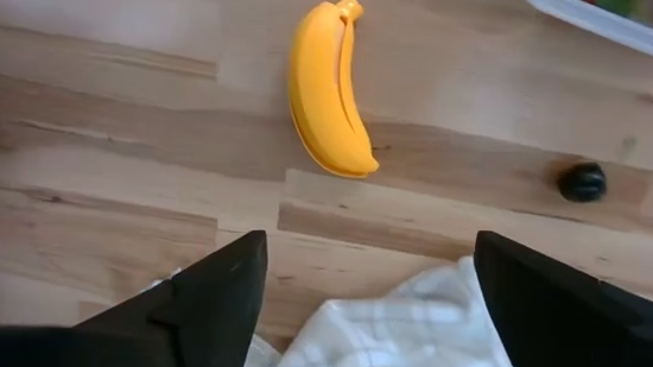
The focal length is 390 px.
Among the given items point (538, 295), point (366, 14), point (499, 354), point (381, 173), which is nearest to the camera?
point (538, 295)

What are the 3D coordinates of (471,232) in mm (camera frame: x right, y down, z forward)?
(97, 32, 252)

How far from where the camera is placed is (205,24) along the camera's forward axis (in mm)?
217

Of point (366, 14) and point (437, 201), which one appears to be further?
point (437, 201)

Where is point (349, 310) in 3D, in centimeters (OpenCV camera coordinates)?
(1.6, 8.6, 26.0)

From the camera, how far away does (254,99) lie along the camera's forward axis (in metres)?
0.23

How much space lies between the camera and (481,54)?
212 mm

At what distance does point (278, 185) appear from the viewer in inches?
9.83

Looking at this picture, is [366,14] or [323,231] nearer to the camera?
[366,14]

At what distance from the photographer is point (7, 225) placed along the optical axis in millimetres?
273

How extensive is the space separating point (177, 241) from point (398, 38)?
195 millimetres

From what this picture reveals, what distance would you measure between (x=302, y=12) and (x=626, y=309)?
0.654 ft

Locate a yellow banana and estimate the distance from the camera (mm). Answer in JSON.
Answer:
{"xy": [331, 92], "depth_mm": 197}

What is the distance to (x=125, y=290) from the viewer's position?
28.7 cm

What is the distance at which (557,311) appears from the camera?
7.1cm

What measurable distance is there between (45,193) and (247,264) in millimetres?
243

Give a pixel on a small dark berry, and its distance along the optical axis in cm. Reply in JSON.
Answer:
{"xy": [581, 181], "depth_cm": 21.9}

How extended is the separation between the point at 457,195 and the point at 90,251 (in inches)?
10.05

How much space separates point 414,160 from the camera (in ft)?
0.78
